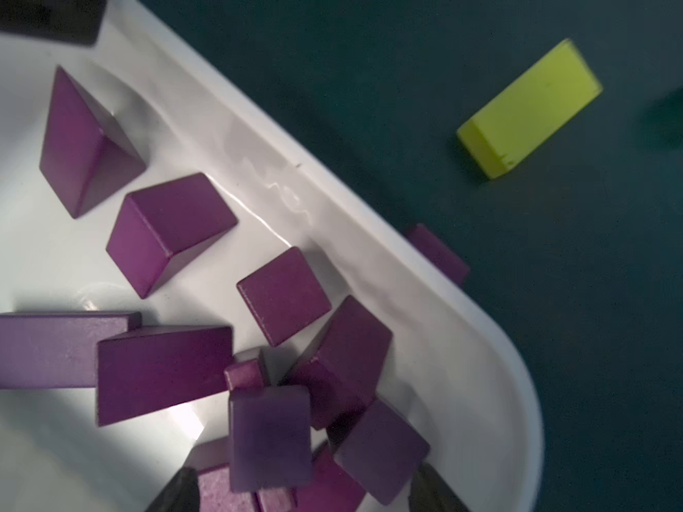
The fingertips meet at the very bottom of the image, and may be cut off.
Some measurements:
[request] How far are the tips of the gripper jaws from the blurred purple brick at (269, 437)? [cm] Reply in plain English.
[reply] Right now, the blurred purple brick at (269, 437) is 3.3 cm from the gripper tips.
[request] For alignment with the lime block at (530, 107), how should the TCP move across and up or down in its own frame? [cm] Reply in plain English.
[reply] In gripper coordinates, pointing the fingers straight at the lime block at (530, 107) calls for a shift of 11.0 cm to the right and 8.9 cm up.
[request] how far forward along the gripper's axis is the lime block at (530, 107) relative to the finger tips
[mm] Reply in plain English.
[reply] The axial distance from the jaws to the lime block at (530, 107) is 124 mm.
